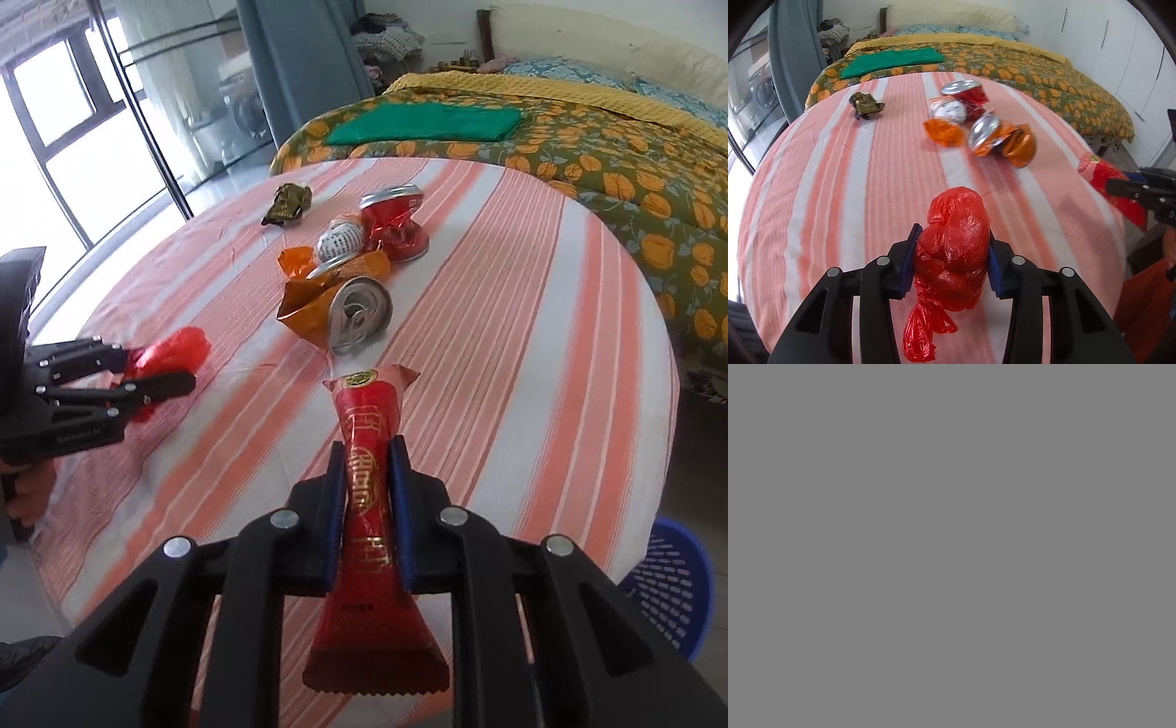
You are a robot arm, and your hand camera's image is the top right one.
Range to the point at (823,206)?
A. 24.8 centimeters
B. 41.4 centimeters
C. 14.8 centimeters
C
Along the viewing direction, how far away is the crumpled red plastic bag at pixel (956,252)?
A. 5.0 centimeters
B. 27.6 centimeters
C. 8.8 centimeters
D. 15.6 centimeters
C
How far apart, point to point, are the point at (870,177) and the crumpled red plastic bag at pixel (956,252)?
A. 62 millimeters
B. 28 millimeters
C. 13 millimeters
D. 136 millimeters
D
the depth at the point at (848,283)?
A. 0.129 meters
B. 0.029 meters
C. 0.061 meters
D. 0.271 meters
C
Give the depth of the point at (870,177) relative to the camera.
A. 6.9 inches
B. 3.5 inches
A
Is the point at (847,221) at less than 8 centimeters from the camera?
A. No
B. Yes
A
